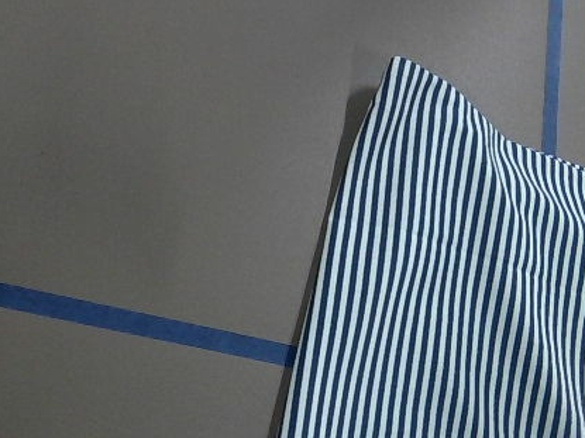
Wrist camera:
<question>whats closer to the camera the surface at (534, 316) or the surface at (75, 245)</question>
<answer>surface at (75, 245)</answer>
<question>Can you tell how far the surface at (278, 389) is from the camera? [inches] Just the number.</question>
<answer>11.9</answer>
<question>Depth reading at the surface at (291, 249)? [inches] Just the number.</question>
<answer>12.6</answer>
